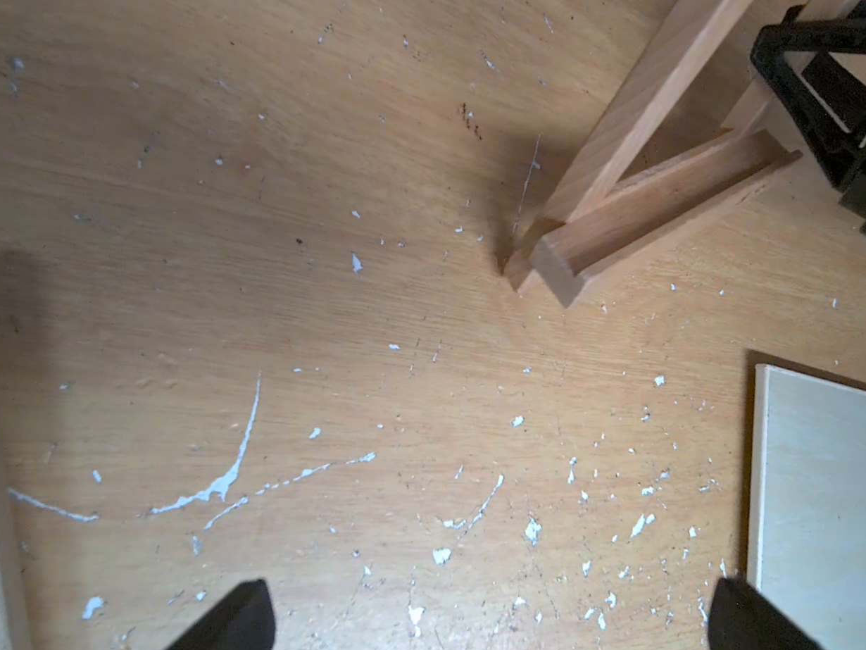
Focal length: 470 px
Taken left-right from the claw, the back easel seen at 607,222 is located 0.06 m right.
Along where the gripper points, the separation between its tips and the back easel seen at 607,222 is 0.14 m.
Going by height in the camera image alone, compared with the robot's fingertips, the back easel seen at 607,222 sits higher.
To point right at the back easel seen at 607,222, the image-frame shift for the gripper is up.
